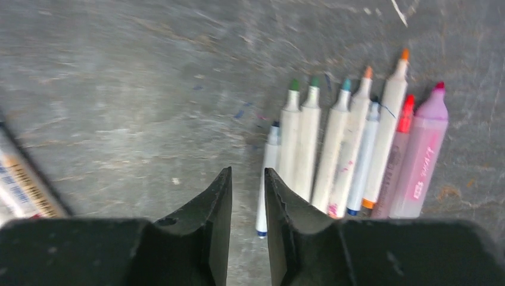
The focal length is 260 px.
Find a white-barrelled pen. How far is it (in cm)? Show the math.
Position in the image: (311, 110)
Edges: (298, 138), (317, 140)
Span in pixels = sqrt((317 - 298)^2 + (140 - 138)^2) = 19 px
True span: about 1.3 cm
Depth = focal length * true span / span in pixels = 260 * 1.3 / 19 = 17.8 cm
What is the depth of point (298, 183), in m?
0.180
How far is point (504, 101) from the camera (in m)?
0.186
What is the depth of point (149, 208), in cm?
18.7
